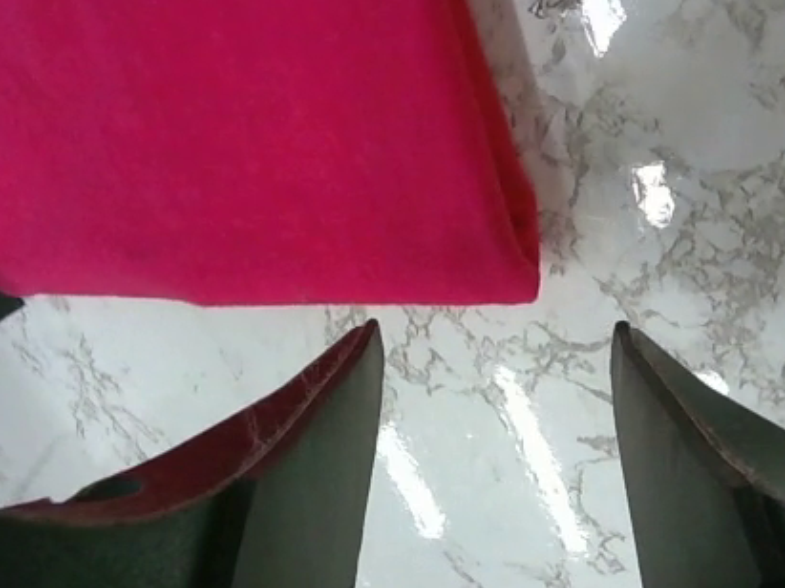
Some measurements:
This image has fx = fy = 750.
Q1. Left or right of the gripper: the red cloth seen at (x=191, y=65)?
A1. left

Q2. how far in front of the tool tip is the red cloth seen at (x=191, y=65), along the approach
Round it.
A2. approximately 6 centimeters

